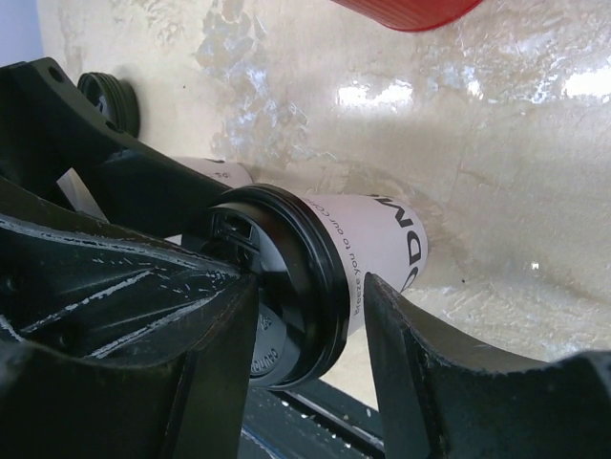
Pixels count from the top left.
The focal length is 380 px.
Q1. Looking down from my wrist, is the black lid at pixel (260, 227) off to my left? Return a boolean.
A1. true

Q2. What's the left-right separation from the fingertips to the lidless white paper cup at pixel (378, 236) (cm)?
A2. Approximately 3.1 cm right.

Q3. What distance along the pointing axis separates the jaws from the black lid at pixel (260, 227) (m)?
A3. 0.009 m or so.

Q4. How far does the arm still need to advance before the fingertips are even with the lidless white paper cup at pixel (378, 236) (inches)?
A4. Something like 1.1 in.

